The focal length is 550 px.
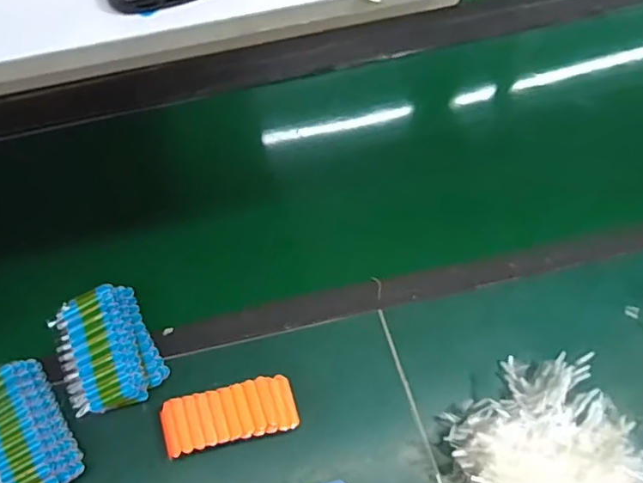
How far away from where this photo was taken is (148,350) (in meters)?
0.708

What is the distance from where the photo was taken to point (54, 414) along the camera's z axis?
25.40 inches

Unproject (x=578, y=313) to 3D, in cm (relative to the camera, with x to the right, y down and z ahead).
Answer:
(34.5, 10.4, 82.1)

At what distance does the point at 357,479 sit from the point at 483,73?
5.296 feet

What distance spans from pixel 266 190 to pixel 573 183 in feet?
2.384

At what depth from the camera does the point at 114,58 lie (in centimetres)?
37.8

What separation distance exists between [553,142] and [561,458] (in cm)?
100.0

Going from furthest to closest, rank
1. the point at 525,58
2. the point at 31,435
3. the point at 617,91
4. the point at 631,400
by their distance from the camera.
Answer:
the point at 525,58, the point at 617,91, the point at 631,400, the point at 31,435

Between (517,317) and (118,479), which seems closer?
(118,479)

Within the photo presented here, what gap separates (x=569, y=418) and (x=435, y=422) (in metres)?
0.146

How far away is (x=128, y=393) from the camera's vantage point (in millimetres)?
659

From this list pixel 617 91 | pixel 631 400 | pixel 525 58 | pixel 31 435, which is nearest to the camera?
pixel 31 435

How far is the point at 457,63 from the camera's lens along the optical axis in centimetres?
194.1

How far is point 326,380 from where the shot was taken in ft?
2.384

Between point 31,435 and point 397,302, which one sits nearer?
point 31,435

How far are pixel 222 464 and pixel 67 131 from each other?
2.182 feet

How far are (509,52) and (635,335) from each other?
126.7 centimetres

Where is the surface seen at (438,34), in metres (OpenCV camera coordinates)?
(0.223, -0.409, 1.227)

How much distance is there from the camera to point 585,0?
1140 mm

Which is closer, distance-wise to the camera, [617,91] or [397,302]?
[397,302]

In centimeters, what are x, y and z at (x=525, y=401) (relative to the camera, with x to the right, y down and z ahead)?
(23.4, 19.1, 67.7)

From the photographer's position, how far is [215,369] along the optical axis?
729 mm

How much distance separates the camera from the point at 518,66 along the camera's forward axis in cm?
191.6
